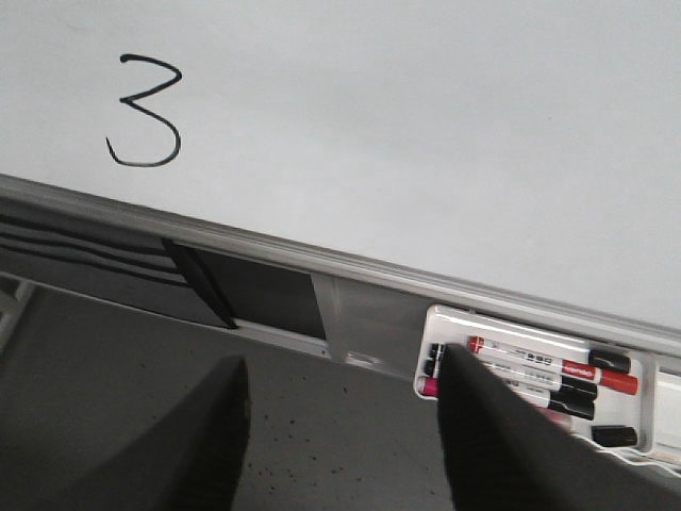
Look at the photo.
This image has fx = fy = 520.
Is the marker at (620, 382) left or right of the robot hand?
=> The lateral correction needed for the marker at (620, 382) is to the right.
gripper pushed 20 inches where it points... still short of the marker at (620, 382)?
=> No
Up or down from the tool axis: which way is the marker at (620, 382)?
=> To aim directly at the marker at (620, 382), the end effector must shift, in its own frame, down.
